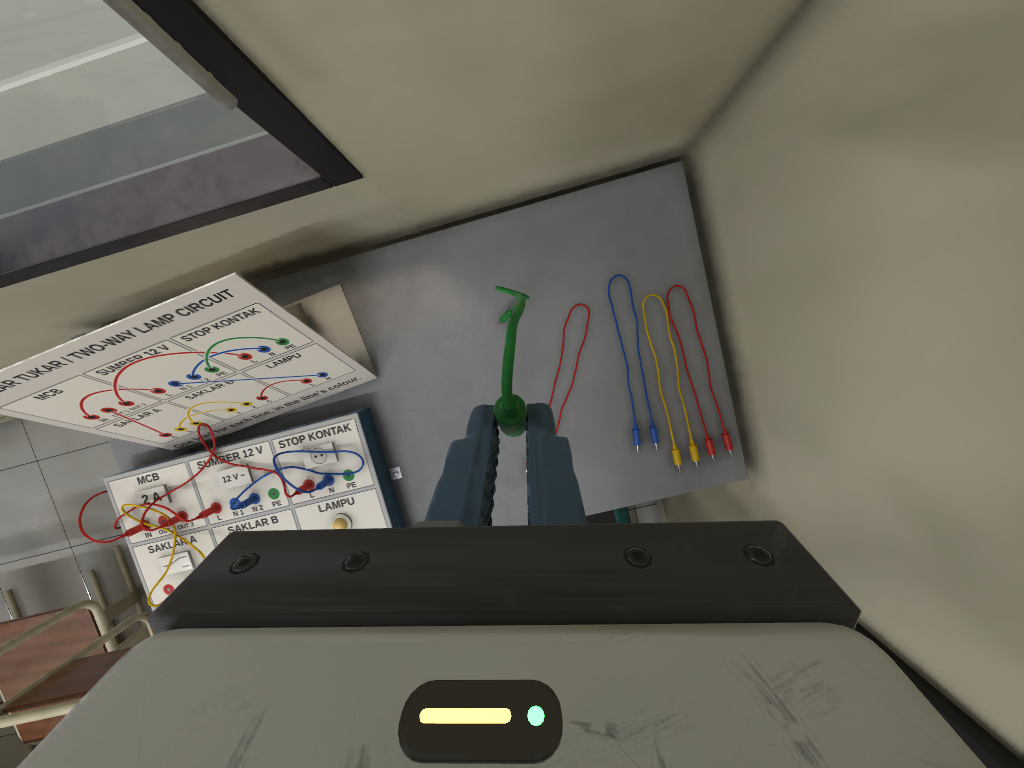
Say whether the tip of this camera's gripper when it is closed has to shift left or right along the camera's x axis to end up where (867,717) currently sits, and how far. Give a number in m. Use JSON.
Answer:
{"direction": "right", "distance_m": 0.040}

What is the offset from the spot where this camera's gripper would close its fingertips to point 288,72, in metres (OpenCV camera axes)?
(-0.178, -0.265, 0.134)

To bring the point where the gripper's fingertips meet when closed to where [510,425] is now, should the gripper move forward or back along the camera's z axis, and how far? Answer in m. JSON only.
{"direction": "back", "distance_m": 0.020}

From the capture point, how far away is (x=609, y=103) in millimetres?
454

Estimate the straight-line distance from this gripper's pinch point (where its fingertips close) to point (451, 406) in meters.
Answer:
0.549

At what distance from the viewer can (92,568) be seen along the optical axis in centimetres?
166.2

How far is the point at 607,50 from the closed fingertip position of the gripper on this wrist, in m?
0.409

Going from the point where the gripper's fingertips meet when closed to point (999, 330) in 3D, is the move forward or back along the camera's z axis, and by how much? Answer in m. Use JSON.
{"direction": "forward", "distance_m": 0.124}

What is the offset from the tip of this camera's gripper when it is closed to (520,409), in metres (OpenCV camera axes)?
(0.003, -0.008, -0.019)

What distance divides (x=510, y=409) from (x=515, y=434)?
0.033 meters

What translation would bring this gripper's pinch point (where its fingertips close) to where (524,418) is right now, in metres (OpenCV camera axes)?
(0.005, -0.004, -0.018)

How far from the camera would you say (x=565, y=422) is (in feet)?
2.274

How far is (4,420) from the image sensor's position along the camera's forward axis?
156.5cm

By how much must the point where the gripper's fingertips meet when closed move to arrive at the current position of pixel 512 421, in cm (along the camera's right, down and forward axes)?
(0.0, -0.3, -2.0)

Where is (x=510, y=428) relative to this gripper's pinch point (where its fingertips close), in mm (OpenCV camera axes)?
(-1, 0, -14)

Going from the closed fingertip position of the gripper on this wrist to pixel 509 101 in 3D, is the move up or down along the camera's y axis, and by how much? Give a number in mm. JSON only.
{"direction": "up", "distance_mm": 321}

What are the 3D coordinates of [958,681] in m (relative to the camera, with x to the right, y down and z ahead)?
(0.474, 0.316, 0.397)

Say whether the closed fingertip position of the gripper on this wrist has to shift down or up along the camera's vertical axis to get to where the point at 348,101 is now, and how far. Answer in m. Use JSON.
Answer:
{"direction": "up", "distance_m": 0.277}
